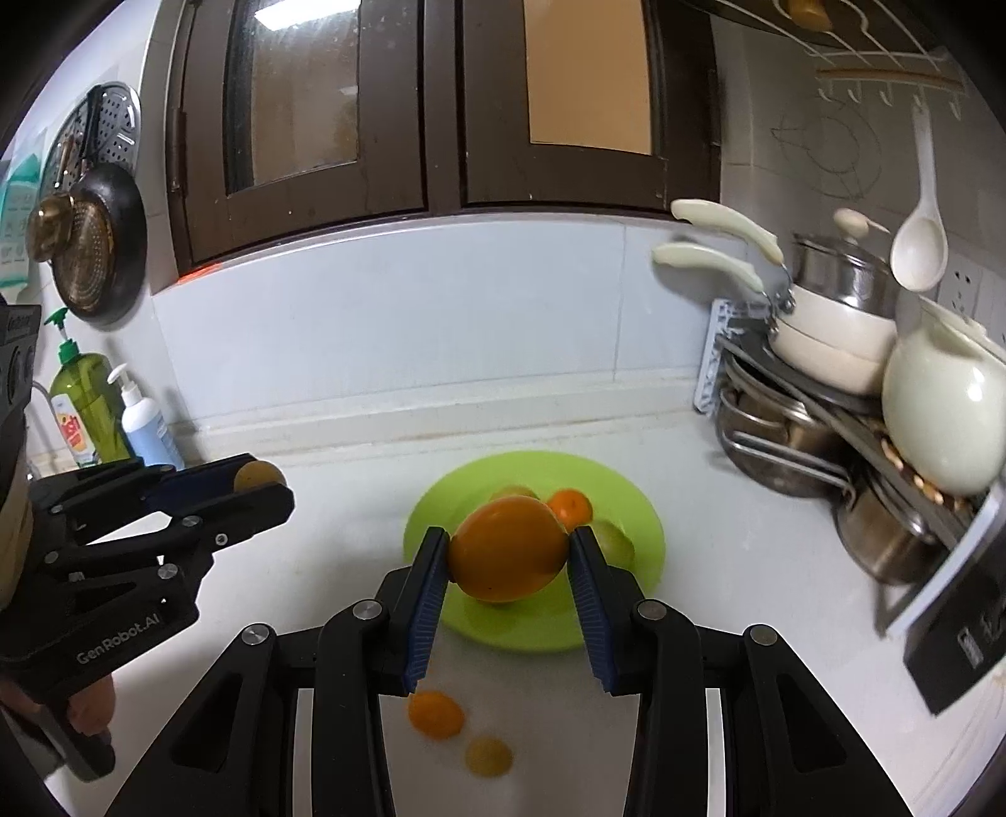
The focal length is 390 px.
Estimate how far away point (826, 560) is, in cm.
27.5
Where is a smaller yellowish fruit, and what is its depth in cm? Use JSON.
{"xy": [489, 755], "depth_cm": 16.5}
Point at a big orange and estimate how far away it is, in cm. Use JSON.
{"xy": [507, 557], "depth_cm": 10.7}
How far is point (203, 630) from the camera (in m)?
0.230
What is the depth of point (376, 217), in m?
0.392
